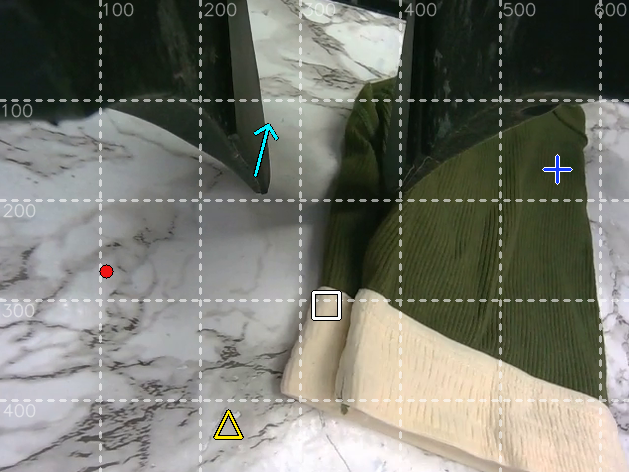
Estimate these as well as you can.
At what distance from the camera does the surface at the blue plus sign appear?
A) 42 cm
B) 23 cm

B

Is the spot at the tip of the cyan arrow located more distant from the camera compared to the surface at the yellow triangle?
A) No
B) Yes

B

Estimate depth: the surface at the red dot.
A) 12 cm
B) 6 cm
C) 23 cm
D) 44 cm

A

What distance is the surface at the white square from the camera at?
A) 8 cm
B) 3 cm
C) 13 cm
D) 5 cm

C

